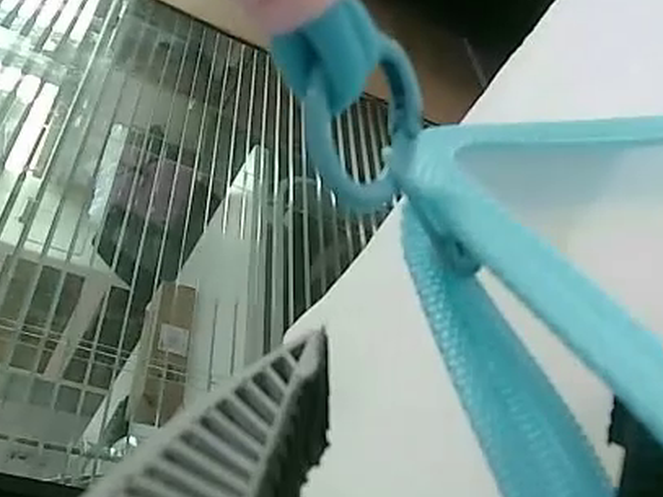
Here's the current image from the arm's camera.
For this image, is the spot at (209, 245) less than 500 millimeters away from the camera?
Nope.
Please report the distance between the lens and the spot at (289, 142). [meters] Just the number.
1.018
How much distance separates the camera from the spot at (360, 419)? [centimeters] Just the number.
54.5
